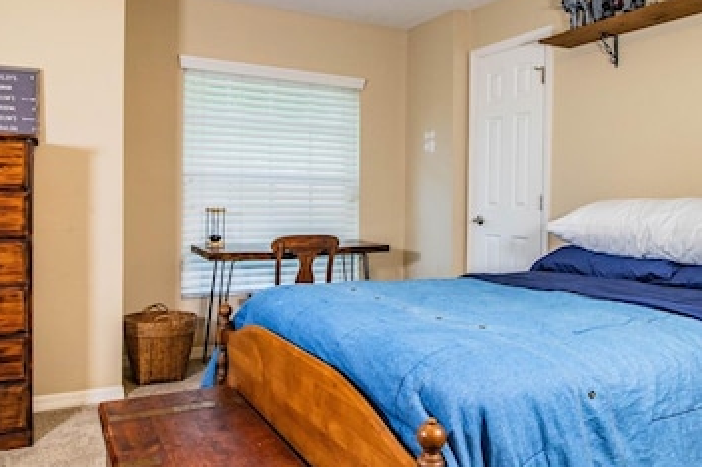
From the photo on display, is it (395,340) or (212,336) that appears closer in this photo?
(395,340)

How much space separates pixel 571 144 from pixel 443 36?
142 cm

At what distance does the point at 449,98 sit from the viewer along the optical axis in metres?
4.44

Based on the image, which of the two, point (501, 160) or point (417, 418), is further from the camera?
point (501, 160)

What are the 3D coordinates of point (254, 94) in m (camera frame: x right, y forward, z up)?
(-0.71, 4.41, 1.02)

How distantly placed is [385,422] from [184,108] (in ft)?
10.6

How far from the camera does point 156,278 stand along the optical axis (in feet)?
13.6

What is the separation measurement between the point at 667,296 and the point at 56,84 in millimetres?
2999

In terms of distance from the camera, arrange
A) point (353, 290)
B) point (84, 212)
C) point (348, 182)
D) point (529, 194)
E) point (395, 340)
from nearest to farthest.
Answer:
point (395, 340)
point (353, 290)
point (84, 212)
point (529, 194)
point (348, 182)

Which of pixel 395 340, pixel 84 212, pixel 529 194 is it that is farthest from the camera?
pixel 529 194

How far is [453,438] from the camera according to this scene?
4.09 feet

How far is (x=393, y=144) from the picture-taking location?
502 centimetres

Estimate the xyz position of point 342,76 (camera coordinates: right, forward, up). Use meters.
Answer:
(-0.07, 4.70, 1.22)

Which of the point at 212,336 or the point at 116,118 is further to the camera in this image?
the point at 212,336

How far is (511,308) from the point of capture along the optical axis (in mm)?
2067

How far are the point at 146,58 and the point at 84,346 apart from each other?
1904 mm

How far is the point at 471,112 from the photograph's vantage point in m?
4.39

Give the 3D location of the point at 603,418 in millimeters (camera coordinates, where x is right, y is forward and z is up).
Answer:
(562, 1387, -410)

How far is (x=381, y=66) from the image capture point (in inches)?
193

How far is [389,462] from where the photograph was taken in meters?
1.33

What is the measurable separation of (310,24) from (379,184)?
1366 millimetres

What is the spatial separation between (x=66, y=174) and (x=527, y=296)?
242cm

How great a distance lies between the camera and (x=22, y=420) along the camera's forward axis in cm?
272
